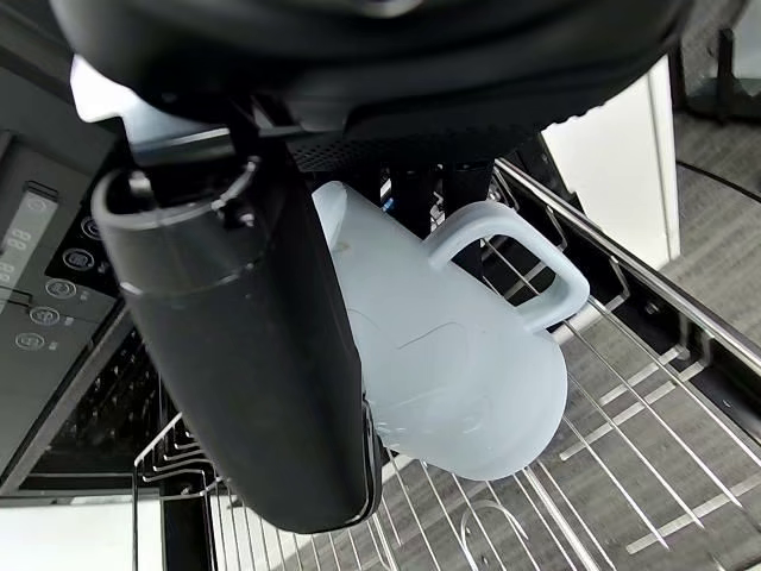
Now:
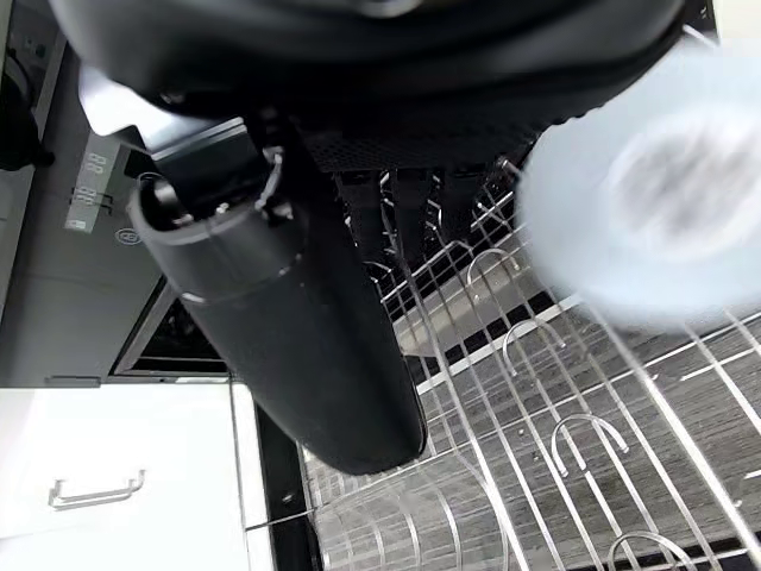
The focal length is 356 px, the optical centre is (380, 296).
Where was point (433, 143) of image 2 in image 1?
on the gripper
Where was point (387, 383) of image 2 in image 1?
on the gripper
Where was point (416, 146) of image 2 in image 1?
on the gripper
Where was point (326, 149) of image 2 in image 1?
on the gripper
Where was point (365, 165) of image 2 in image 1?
on the gripper
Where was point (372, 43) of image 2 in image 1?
on the gripper
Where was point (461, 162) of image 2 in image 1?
on the gripper
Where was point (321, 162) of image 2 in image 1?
on the gripper
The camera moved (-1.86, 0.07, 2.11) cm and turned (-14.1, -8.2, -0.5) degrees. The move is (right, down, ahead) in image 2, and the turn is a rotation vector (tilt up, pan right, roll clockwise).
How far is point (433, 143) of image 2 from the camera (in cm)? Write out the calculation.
Same point in image 1: it moves with the camera, so can't triangulate
Estimated depth: about 7.1 cm
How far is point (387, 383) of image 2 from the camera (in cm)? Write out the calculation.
Same point in image 1: it moves with the camera, so can't triangulate
Estimated depth: about 7.6 cm
